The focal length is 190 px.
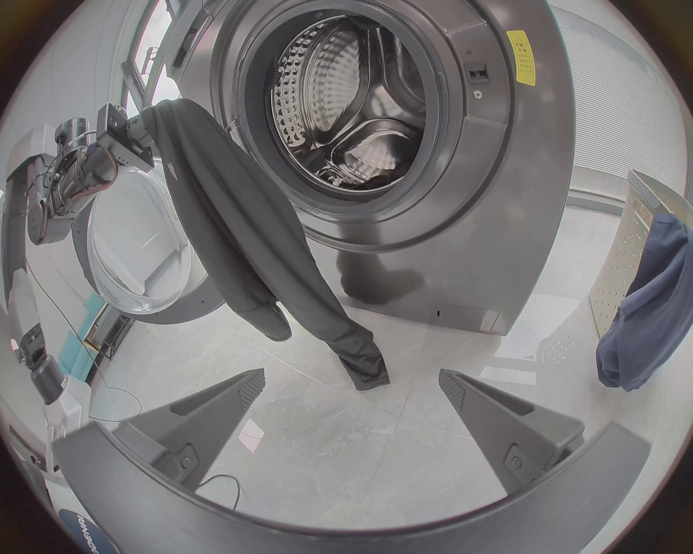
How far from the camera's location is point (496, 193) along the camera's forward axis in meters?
0.16

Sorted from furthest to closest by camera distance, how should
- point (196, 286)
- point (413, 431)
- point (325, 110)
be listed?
point (325, 110) → point (196, 286) → point (413, 431)

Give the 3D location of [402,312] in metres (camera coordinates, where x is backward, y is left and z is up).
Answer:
(-0.420, -0.130, -0.083)

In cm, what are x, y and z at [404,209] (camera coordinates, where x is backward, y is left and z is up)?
(-25.1, -8.2, 9.5)

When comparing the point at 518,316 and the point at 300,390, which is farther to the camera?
the point at 300,390

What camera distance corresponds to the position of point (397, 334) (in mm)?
408

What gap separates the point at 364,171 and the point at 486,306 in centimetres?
49.2

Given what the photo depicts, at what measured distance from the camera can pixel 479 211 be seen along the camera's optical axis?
18.8 cm

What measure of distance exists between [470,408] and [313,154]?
0.61 metres

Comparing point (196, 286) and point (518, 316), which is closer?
point (518, 316)

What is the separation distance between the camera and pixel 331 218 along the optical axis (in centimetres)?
33.3

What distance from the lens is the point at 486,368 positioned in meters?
0.27

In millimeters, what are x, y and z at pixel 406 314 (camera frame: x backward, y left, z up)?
(-419, -139, -88)

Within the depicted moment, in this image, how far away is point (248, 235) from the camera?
8.02 inches

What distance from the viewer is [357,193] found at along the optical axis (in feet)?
1.12

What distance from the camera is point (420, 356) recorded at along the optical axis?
338 mm

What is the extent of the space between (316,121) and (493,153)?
522 mm

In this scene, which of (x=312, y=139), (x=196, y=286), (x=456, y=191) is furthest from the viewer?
(x=312, y=139)

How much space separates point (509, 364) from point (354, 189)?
45.0cm

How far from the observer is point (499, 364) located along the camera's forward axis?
10.32 inches

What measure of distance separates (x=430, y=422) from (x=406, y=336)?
186mm

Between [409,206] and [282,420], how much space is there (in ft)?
1.45
